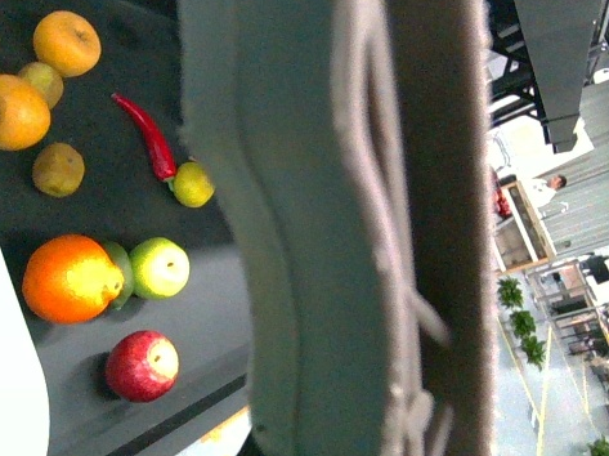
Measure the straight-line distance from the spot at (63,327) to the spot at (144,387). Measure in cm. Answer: 11.3
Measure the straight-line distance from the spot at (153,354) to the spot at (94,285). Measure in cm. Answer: 11.1
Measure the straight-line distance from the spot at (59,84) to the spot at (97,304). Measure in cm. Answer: 30.0
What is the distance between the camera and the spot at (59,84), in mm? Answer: 637
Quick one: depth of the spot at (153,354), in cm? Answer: 57.4
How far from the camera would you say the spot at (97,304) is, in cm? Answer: 52.3
